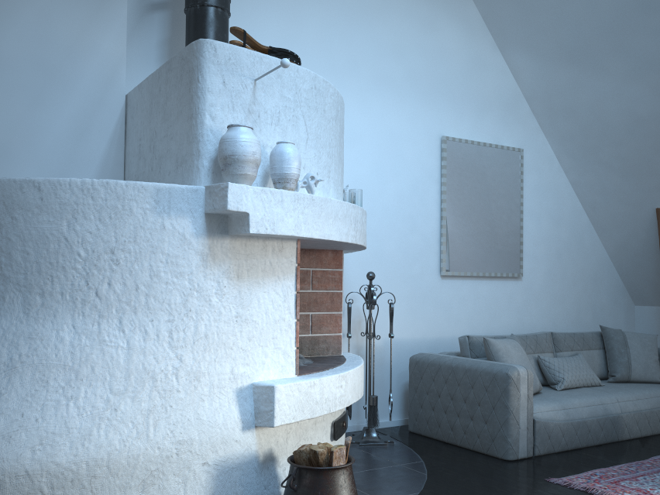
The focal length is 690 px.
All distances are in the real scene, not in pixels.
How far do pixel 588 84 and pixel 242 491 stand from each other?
4.49 m

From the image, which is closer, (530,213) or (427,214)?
(427,214)

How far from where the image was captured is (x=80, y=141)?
4.16 metres

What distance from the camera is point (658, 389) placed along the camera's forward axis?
5.42 metres

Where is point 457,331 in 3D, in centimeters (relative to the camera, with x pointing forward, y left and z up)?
(588, -110, -73)

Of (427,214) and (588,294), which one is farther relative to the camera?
(588,294)

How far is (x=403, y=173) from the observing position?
5646mm

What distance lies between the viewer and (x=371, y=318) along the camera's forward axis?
503 centimetres

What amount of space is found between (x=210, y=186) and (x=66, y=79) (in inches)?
60.2

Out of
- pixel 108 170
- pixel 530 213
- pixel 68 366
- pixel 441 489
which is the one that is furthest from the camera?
pixel 530 213

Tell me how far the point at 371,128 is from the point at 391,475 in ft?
8.91

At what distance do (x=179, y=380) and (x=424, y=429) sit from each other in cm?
255

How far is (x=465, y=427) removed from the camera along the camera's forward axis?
4.72 m

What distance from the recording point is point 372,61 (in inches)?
218

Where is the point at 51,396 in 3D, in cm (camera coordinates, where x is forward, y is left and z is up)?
(286, 116, -62)

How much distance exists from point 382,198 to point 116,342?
295cm

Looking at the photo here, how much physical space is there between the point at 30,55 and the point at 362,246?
7.30 ft

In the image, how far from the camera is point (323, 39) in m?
5.30

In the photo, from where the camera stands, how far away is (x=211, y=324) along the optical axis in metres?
3.24

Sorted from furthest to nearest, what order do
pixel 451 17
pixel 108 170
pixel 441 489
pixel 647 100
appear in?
pixel 451 17 → pixel 647 100 → pixel 108 170 → pixel 441 489

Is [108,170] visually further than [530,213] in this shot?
No

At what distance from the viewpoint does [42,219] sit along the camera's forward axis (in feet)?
9.99

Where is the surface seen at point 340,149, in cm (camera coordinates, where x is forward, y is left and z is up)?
(422, -6, 60)
